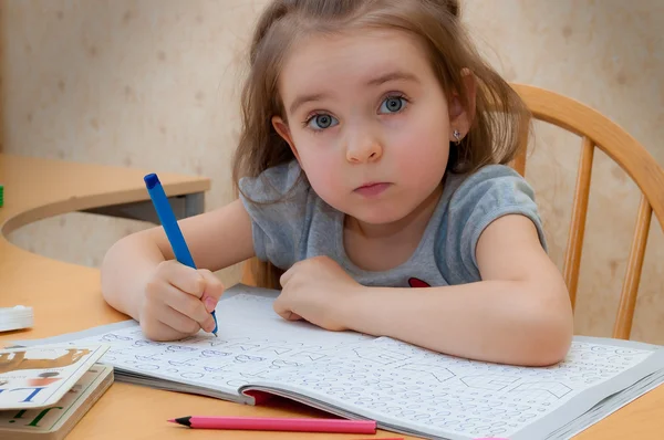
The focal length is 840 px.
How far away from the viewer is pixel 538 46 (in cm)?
159

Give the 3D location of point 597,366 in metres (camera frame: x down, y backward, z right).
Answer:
(0.12, -0.68, 0.21)

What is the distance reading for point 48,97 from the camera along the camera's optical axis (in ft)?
8.43

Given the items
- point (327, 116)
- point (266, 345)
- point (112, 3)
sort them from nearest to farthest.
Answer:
1. point (266, 345)
2. point (327, 116)
3. point (112, 3)

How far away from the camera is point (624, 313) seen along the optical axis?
1.10 metres

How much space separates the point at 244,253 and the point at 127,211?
673 mm

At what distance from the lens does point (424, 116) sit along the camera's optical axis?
2.90ft

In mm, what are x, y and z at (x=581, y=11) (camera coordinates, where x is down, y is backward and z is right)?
(-380, -1528, 455)

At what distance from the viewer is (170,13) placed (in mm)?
2168

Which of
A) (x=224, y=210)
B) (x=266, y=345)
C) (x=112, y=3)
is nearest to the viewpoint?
(x=266, y=345)

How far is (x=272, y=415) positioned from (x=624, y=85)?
45.0 inches

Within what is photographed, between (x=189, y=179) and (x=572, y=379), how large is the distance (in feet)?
3.96

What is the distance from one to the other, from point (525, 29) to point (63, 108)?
1496mm

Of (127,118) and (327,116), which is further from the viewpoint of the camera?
(127,118)

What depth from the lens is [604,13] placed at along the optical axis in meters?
1.50

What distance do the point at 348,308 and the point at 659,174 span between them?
526mm

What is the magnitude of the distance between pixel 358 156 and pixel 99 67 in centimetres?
174

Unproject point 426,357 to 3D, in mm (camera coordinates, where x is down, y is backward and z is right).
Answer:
(115, -698, 79)

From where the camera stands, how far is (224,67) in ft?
6.87

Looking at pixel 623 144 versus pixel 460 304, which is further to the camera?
pixel 623 144

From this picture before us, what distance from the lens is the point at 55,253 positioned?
2682 millimetres

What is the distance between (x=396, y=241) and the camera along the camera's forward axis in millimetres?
1045

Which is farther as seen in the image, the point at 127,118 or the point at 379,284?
the point at 127,118
